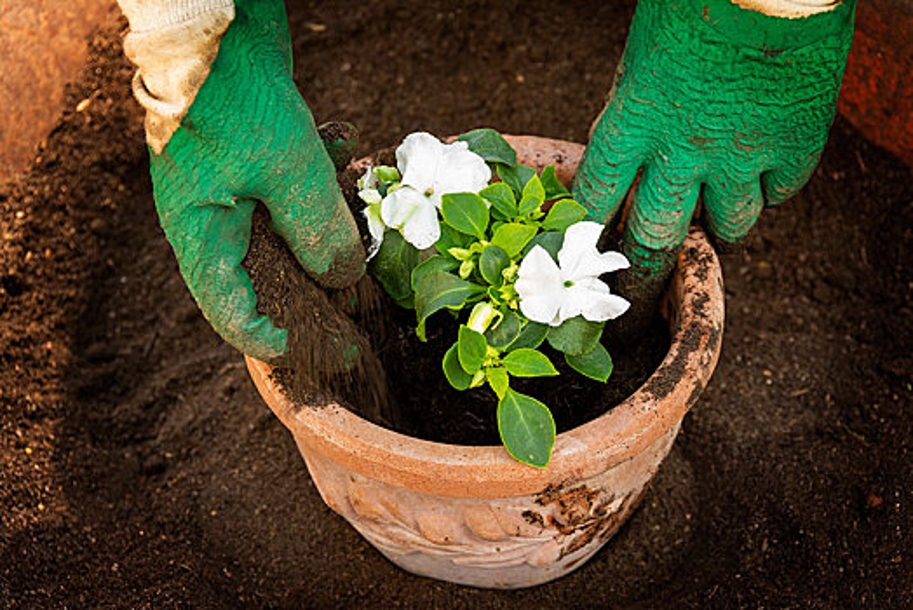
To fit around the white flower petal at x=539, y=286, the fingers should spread 21 mm.
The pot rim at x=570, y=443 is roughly 197 mm across.
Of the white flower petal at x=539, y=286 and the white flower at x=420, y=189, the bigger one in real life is the white flower.
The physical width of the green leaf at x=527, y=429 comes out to 24 mm.
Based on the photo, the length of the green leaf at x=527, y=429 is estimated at 39 mm.
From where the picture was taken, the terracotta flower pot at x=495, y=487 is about 654 mm away.
